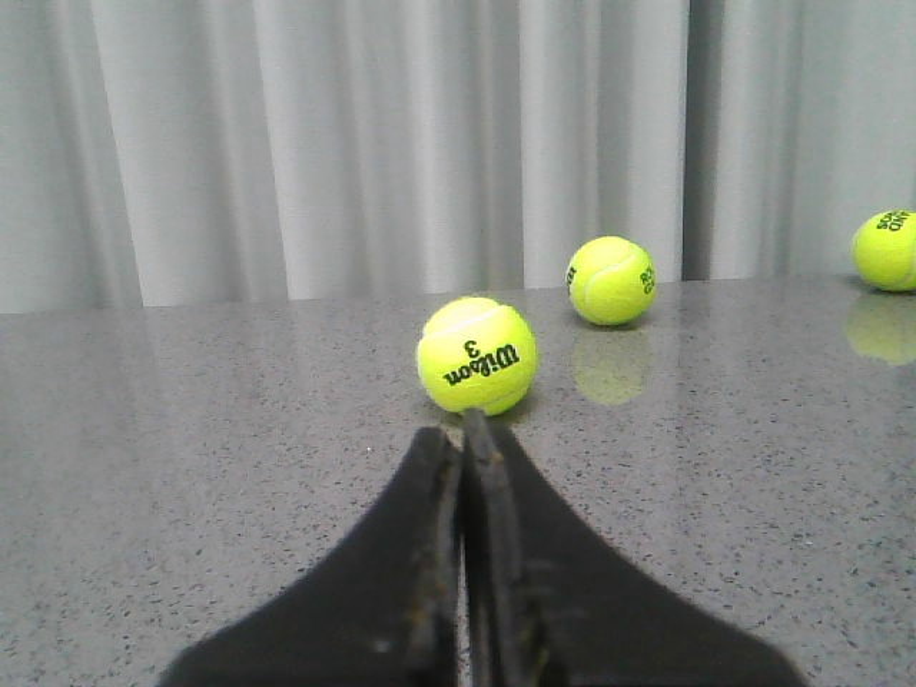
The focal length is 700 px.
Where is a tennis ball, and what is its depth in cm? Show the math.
Location: (475, 349)
Edges: (417, 356), (537, 356)
Apparent size = 537 - 417 = 120 px
Actual size ≈ 6.7 cm
Distance = focal length × actual size / apparent size = 700 × 6.7 / 120 = 39.1 cm
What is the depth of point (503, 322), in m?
0.383
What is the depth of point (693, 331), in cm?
52.1
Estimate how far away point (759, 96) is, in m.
0.614
